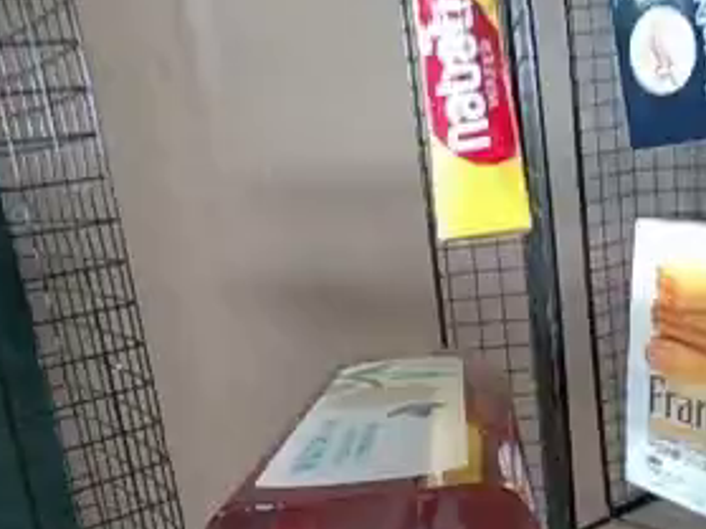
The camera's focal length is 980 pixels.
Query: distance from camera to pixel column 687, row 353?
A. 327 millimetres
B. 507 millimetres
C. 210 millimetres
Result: B
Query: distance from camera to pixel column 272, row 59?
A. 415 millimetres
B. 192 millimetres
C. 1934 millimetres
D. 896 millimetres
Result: D
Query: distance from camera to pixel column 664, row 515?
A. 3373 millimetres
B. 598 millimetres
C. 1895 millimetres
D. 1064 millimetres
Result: B
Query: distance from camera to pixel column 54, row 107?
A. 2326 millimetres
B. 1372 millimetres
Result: B
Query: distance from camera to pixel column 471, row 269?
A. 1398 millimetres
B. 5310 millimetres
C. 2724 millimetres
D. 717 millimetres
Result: D
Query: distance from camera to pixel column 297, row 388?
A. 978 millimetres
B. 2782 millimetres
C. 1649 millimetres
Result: A
